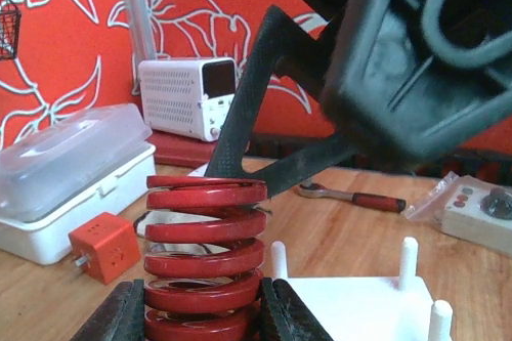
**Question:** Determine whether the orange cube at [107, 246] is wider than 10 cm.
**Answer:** no

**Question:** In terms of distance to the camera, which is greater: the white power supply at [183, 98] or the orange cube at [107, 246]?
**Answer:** the white power supply

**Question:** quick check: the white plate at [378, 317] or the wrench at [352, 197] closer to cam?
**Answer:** the white plate

